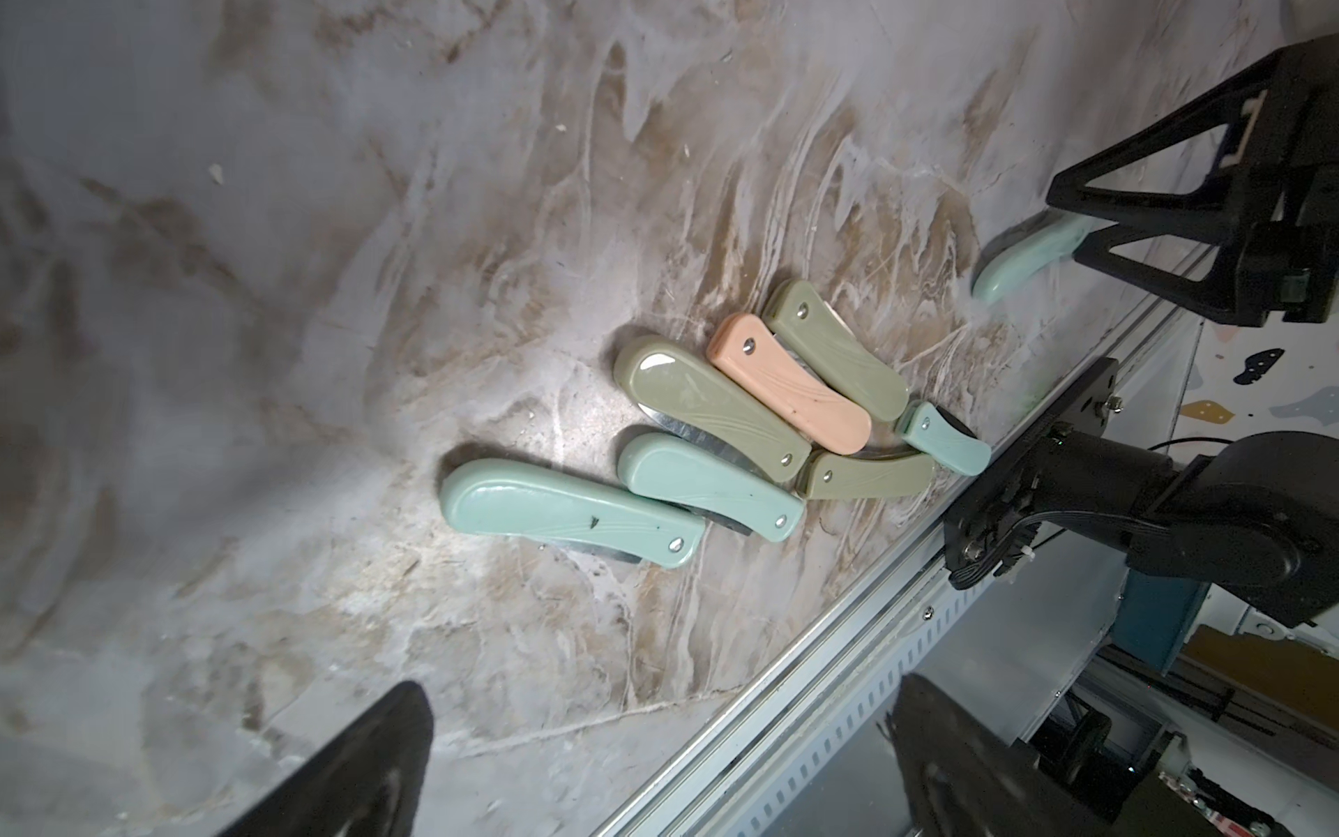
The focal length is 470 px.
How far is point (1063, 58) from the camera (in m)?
0.225
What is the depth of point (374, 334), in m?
0.118
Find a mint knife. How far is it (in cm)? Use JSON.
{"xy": [499, 495], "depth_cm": 13.7}
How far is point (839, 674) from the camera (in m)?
0.295
